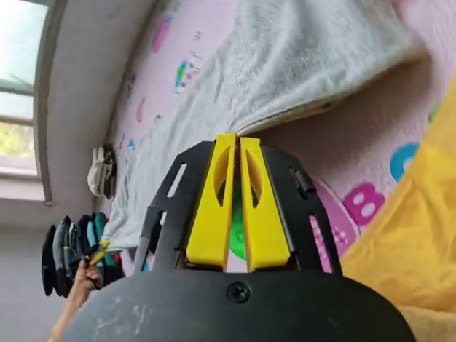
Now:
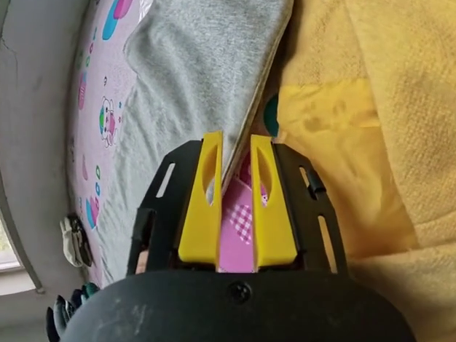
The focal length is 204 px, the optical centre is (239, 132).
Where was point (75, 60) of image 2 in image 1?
[159, 1]
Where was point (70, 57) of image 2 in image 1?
out of view
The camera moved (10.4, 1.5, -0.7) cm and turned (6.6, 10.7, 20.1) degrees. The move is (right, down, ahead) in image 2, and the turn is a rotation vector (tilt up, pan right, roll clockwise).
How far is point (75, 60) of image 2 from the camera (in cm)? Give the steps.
In image 1: (159, 1)
Lens distortion: too large to triangulate
Depth ≈ 81.1 cm
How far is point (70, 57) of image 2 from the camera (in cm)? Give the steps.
In image 1: out of view, so can't triangulate
Depth ≈ 80.1 cm
